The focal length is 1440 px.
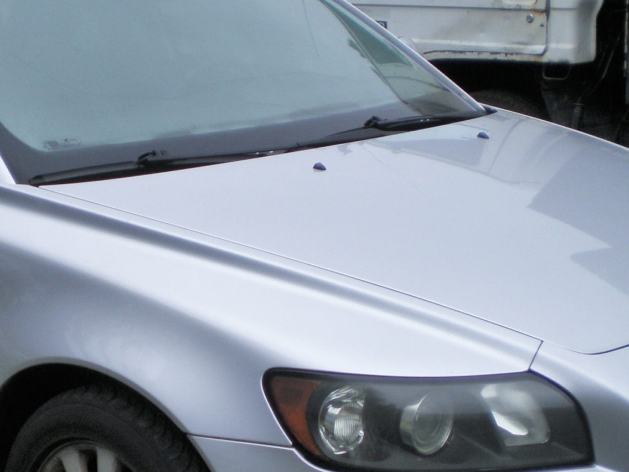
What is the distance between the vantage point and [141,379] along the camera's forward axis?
259 centimetres

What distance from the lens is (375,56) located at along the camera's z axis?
396 centimetres

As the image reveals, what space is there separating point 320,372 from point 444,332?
23cm

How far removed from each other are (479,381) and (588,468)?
25 cm

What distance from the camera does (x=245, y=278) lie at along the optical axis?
8.66 ft

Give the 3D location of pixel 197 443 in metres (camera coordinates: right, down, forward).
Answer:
(-0.21, 0.37, 2.53)

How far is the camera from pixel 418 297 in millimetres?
2597

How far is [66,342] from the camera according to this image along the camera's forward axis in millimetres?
2730

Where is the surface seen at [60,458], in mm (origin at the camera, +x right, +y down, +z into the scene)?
(-507, 446, 2836)

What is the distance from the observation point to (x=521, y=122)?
3931mm

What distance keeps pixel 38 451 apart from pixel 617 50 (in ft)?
12.9

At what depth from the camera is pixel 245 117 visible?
3.40 meters

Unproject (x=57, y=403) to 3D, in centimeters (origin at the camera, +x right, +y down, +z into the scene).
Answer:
(-50, 33, 279)

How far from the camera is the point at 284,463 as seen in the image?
2461 mm

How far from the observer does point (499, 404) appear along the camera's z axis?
2485mm
